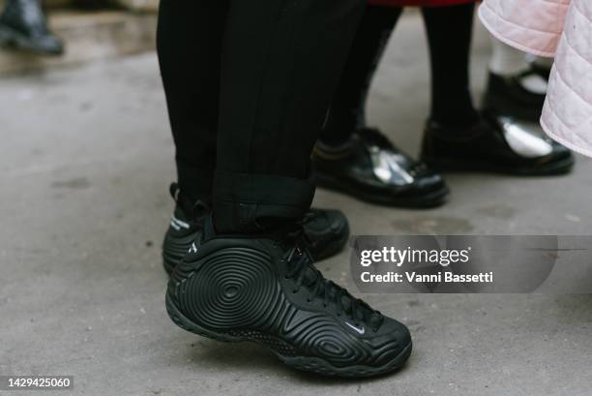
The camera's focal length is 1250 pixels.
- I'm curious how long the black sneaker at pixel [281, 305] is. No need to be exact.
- 29 cm.
